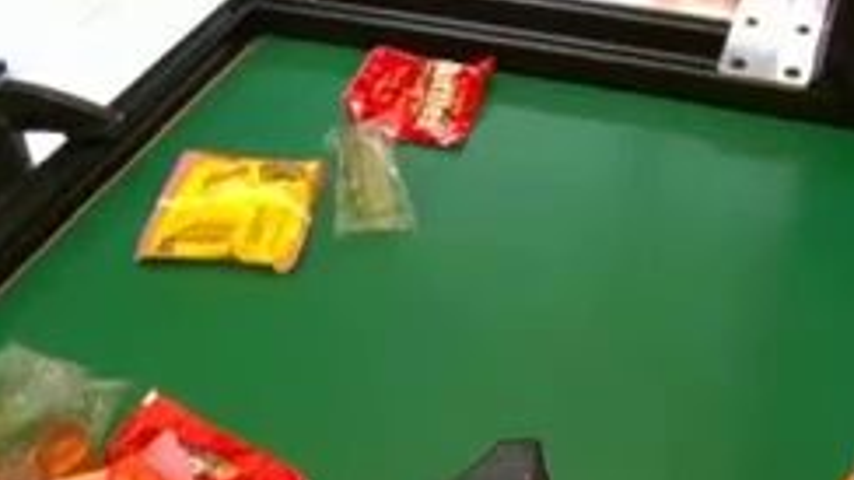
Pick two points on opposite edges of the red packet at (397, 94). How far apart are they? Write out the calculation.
Real span ≈ 7.3 cm
Endpoints: (348, 89), (481, 103)
Apparent span = √((481 − 348)² + (103 − 89)²) = 134 px
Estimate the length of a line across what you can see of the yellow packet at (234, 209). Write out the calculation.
Real span ≈ 7.2 cm
Endpoints: (160, 202), (309, 217)
Apparent span = √((309 − 160)² + (217 − 202)²) = 150 px
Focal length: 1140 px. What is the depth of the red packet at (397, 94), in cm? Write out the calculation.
Depth = focal length × real span ÷ apparent span = 1140 × 7.3 ÷ 134 = 62.1 cm
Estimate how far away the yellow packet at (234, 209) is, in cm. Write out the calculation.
Depth = focal length × real span ÷ apparent span = 1140 × 7.2 ÷ 150 = 54.7 cm
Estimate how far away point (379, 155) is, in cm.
56.7
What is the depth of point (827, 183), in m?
0.57
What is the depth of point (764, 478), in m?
0.42
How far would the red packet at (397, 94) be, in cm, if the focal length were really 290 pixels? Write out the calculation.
Depth = focal length × real span ÷ apparent span = 290 × 7.3 ÷ 134 = 15.8 cm
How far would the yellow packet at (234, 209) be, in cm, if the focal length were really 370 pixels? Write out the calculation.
Depth = focal length × real span ÷ apparent span = 370 × 7.2 ÷ 150 = 17.8 cm
